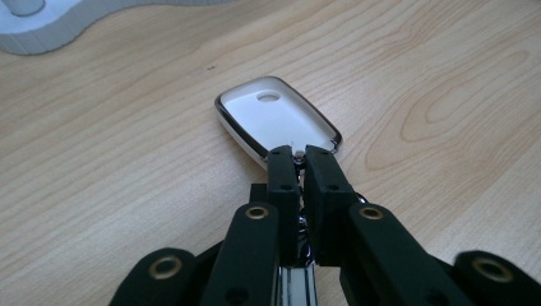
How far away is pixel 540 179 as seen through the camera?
7.84 inches

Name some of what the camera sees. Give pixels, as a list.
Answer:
- key fob [277,120]

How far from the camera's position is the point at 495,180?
0.20 metres

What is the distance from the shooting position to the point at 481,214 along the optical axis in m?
0.18
